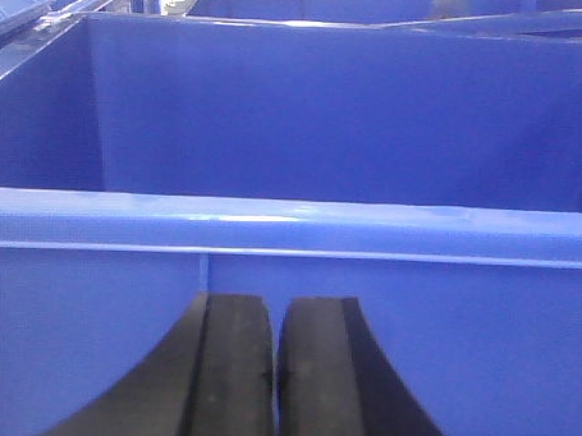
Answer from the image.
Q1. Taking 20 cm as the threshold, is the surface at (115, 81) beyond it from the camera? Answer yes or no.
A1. yes

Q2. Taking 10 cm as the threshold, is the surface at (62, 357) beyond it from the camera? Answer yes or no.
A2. yes

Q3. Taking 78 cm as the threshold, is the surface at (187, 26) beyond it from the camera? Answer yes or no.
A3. no

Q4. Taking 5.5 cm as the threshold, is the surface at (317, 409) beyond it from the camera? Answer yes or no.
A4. yes

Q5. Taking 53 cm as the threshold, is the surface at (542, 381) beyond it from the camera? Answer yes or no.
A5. no

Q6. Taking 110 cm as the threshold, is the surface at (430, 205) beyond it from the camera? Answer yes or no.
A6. no

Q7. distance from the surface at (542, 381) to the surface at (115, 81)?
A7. 39.8 cm

